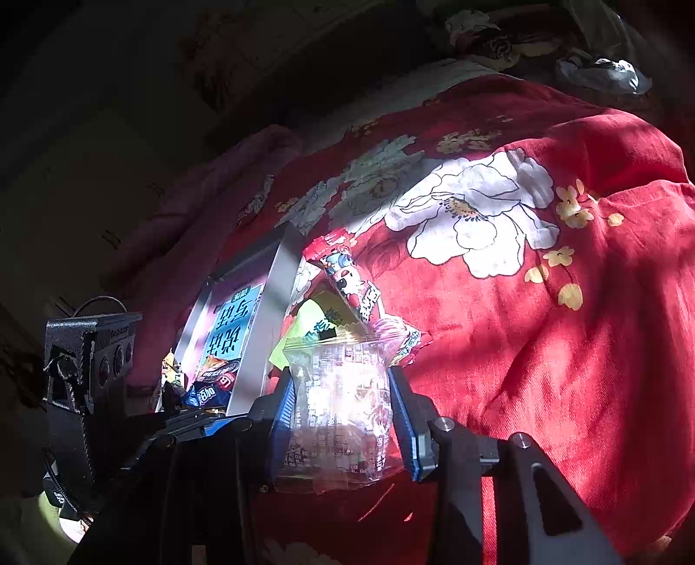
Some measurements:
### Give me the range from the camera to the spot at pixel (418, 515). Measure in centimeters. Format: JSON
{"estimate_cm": 9.9}

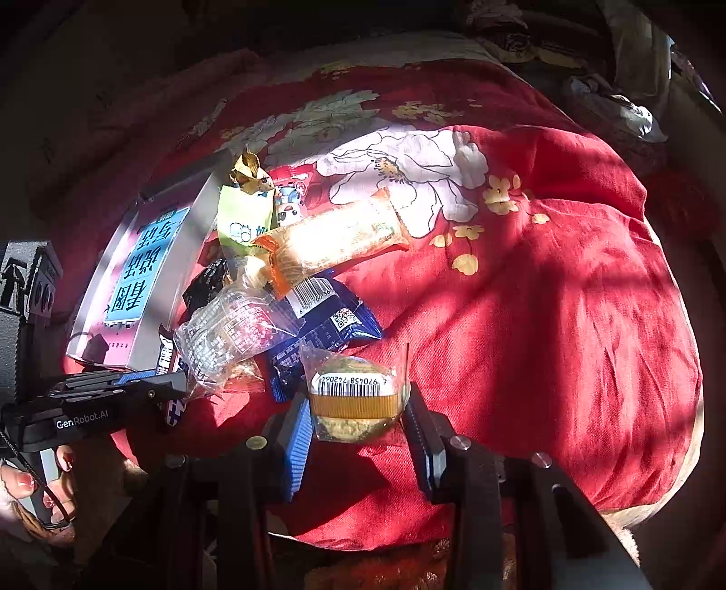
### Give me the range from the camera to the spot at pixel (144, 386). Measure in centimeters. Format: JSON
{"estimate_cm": 13.7}

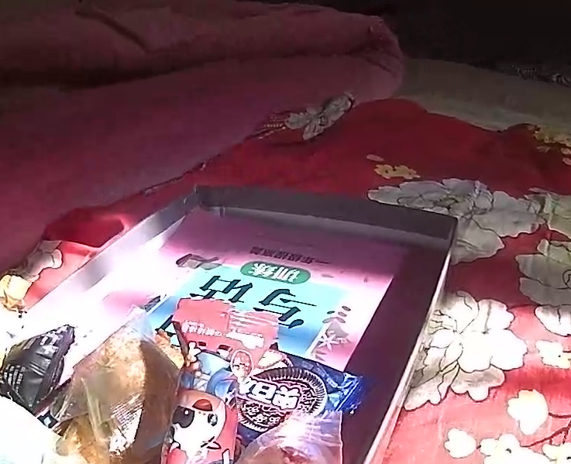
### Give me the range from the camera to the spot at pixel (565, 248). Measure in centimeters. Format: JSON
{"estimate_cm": 33.9}

